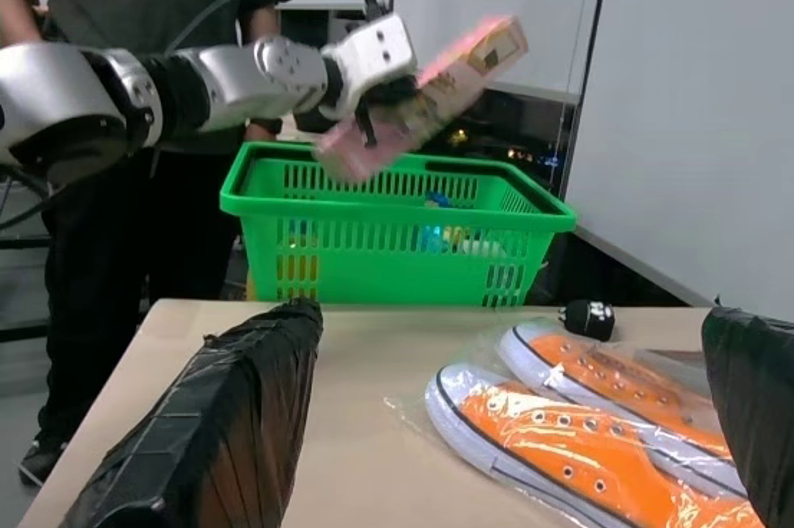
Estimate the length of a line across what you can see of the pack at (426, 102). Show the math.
Physical span ≈ 21.2 cm
Opposite edges: (329, 172), (524, 32)
Span in the image = √((524 − 329)² + (172 − 32)²) = 240 px
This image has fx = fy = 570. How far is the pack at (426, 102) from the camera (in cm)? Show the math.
Depth = focal length × physical span / span in the image = 570 × 21.2 / 240 = 50.4 cm
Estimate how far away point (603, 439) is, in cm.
37.0
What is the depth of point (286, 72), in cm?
41.4
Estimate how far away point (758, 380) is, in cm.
8.2
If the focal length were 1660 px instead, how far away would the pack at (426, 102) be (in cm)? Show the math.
Depth = focal length × physical span / span in the image = 1660 × 21.2 / 240 = 146.6 cm
